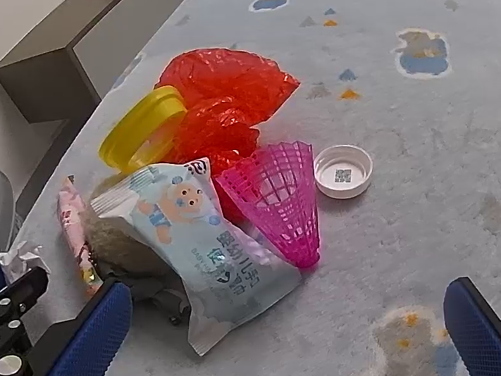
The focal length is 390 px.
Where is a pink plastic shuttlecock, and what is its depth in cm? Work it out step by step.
Position in the image: (270, 184)
Edges: (255, 152), (319, 240)
Size in the image = sqrt((319 - 255)^2 + (240 - 152)^2) = 109 px
Real size: about 6.5 cm
Depth = focal length * real size / size in the image = 390 * 6.5 / 109 = 23.3 cm
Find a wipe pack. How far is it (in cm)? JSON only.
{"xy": [167, 207], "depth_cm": 19.8}
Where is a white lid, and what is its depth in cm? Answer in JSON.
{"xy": [343, 170], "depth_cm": 27.3}
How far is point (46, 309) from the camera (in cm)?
23.9
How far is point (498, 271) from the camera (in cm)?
20.3
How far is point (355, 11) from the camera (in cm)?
42.2
